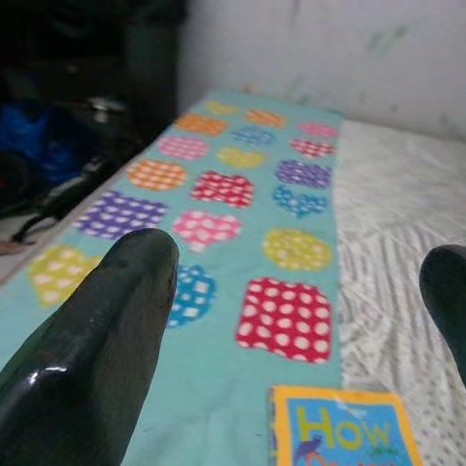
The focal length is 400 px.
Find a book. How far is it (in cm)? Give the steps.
Location: (323, 426)
Opposite edges: (271, 425), (409, 425)
Size in pixels = 409 - 271 = 138 px
Physical size ≈ 16.7 cm
Distance from the camera = focal length * physical size / size in pixels = 400 * 16.7 / 138 = 48.4 cm
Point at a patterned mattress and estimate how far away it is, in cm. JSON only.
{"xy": [414, 193], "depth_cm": 101.1}
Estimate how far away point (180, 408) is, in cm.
44.2
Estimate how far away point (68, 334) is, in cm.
5.9
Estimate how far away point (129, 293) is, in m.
0.07
